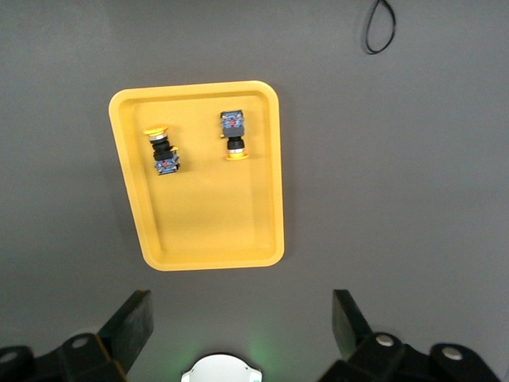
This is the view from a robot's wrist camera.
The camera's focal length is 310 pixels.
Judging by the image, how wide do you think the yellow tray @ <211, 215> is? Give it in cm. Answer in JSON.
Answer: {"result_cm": 26.6}
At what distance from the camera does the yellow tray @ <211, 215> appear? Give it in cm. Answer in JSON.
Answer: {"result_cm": 58.0}
